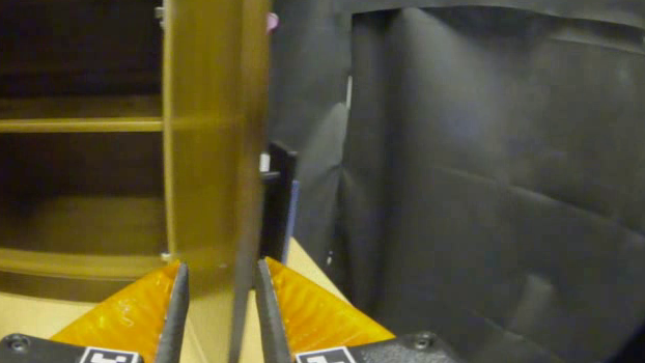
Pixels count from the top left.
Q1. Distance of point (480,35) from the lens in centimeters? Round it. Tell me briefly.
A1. Estimated at 68 cm.

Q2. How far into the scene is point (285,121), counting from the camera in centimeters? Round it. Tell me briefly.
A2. Roughly 125 cm from the viewpoint.

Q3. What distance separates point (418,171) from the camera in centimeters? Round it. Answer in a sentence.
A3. The camera is 97 cm from point (418,171).

